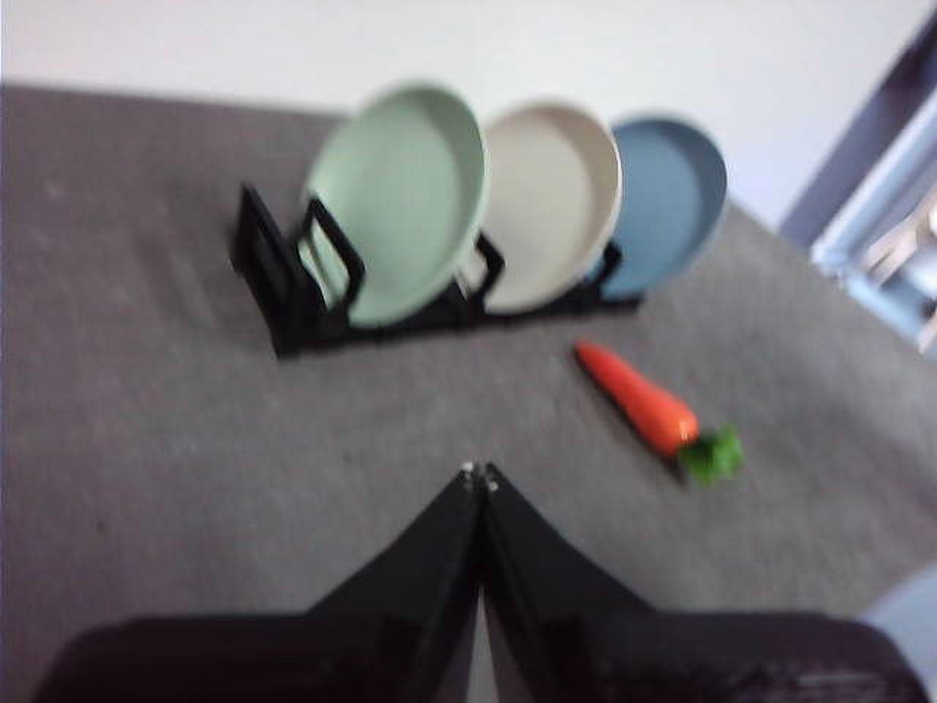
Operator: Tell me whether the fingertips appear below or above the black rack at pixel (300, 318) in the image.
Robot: below
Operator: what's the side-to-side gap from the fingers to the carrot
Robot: right: 15.0 cm
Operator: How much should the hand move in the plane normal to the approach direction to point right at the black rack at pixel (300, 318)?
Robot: left: 13.0 cm / down: 7.5 cm
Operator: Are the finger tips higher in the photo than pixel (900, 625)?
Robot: yes
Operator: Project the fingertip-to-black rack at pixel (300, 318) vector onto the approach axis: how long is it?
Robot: approx. 34.8 cm
